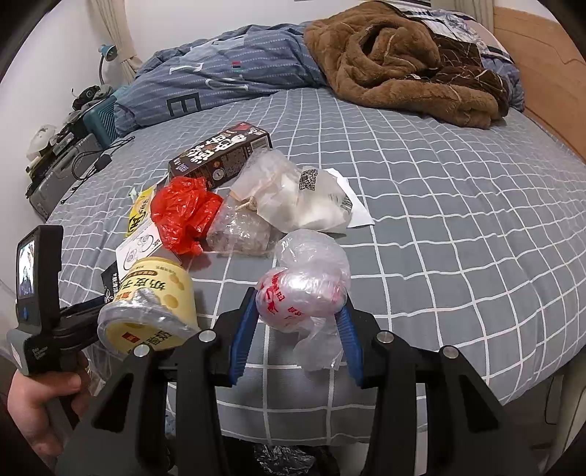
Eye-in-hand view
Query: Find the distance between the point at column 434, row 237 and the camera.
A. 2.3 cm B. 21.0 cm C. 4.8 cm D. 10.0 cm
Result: B.
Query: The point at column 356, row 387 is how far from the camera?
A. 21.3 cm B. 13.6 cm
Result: B.
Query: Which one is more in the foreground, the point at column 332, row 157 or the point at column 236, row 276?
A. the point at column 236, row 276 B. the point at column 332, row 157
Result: A.
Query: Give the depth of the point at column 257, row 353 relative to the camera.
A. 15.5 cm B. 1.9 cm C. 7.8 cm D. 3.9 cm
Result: A.
